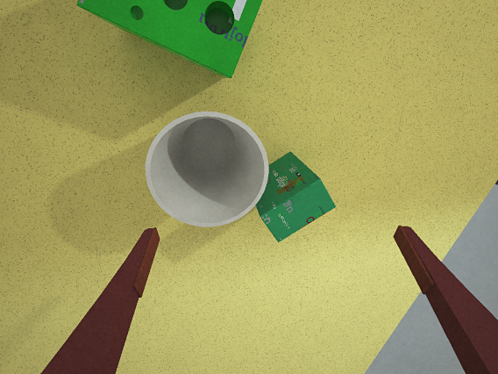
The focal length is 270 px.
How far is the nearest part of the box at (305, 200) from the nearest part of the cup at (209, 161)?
~11 millimeters
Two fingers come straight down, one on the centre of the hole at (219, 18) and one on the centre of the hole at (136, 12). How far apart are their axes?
~44 millimeters
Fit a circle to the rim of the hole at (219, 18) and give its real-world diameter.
~17 millimeters
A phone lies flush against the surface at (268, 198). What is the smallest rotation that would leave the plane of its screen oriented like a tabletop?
~90°
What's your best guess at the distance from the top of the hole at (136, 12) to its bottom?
~4 millimeters
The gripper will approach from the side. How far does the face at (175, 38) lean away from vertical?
~90°
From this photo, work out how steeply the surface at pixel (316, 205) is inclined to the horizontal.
~0°
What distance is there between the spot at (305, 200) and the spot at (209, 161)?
~103 millimeters
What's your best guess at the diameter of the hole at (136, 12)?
~7 millimeters
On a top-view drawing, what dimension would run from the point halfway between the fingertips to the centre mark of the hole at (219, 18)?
~88 millimeters
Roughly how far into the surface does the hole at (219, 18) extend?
~17 millimeters
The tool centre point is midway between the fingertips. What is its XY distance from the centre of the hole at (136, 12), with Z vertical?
~107 millimeters
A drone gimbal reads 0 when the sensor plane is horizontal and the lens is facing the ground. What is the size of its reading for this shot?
~24°
